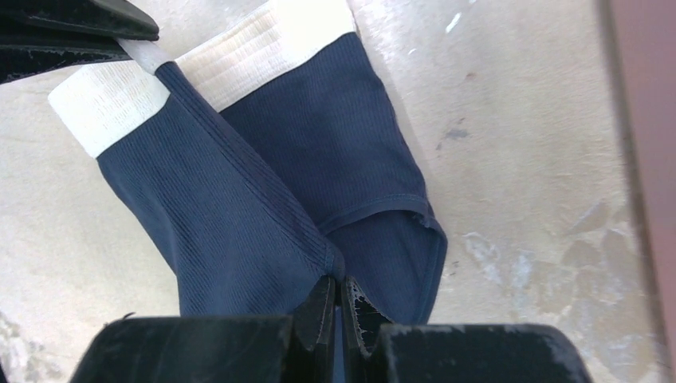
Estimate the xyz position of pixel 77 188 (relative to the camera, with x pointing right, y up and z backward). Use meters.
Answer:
(-0.178, 0.005, -0.229)

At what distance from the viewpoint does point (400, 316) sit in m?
0.18

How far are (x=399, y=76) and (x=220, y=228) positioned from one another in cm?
11.8

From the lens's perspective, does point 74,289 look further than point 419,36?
Yes

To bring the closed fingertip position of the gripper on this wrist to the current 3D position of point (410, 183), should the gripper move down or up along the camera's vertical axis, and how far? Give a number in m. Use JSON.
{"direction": "up", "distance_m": 0.042}

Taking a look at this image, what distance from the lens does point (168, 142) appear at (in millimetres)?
168

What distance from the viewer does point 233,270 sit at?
0.567 feet

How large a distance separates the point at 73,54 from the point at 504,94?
173 millimetres

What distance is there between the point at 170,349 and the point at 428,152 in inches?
6.43

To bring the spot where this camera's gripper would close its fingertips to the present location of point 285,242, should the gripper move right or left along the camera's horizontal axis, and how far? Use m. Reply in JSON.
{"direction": "left", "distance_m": 0.024}

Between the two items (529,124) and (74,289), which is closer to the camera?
(529,124)

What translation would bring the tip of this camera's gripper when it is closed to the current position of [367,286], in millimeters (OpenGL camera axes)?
(14, -10, -31)

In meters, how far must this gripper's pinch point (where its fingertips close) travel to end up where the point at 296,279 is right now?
0.03

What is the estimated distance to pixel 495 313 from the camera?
0.613 feet

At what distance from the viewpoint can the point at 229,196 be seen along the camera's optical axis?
0.549 feet

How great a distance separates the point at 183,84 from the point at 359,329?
11.5cm

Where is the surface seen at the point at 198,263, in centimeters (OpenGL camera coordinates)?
(-7.6, -3.5, -17.9)

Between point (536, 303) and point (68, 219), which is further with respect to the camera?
point (68, 219)

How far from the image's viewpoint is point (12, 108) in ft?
0.75

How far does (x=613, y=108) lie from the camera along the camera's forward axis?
0.520 feet

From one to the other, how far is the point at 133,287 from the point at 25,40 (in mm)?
187

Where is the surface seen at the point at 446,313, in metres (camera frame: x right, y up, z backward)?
(0.057, -0.065, -0.192)

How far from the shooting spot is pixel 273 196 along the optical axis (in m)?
0.15

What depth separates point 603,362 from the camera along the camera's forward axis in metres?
0.18

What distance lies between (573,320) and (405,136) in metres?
0.13
